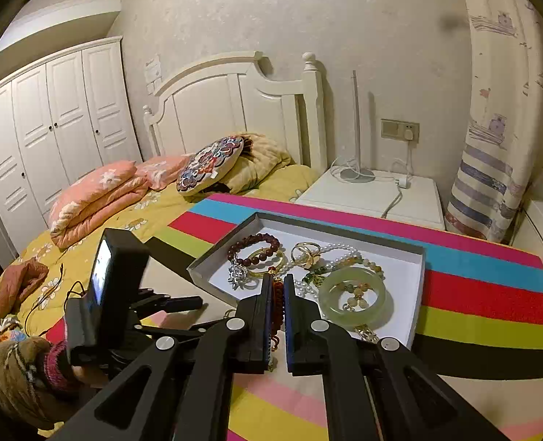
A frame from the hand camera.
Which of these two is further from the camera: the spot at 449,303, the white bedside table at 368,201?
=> the white bedside table at 368,201
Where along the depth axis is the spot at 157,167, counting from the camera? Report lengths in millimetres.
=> 1370 mm
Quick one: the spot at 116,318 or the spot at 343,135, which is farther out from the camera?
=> the spot at 343,135
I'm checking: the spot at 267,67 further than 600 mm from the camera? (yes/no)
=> yes
